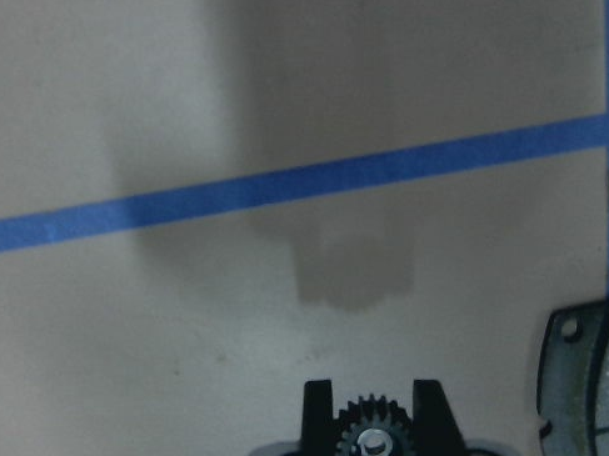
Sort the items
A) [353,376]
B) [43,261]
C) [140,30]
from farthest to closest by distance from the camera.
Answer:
[353,376] > [43,261] > [140,30]

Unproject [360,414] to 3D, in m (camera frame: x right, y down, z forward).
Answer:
(0.015, 0.048, 0.152)

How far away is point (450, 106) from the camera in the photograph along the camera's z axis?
16.5 centimetres

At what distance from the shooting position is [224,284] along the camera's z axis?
0.597 feet

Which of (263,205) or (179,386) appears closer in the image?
(263,205)

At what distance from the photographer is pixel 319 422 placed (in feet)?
0.443

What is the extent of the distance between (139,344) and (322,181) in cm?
7.8

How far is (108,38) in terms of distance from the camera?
154 mm

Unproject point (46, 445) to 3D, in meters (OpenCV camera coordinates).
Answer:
(-0.086, 0.073, 0.200)

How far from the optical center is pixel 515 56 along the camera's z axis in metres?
0.161

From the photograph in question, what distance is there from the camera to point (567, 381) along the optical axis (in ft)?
0.638

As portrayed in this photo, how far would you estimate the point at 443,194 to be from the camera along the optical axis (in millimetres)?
175

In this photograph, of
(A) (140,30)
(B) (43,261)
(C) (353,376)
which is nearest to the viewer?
(A) (140,30)

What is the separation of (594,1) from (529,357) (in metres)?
0.116

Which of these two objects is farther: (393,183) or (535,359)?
(535,359)

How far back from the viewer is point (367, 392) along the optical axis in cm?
20.0

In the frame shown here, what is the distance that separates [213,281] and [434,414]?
0.079 meters

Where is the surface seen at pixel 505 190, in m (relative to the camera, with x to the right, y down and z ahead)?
(0.062, -0.012, 0.176)

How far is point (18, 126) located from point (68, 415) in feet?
0.315

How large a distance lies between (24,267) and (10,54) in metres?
0.062

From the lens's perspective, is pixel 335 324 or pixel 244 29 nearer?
pixel 244 29

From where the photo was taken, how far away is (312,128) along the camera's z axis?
0.166 meters

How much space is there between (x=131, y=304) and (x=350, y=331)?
70 mm
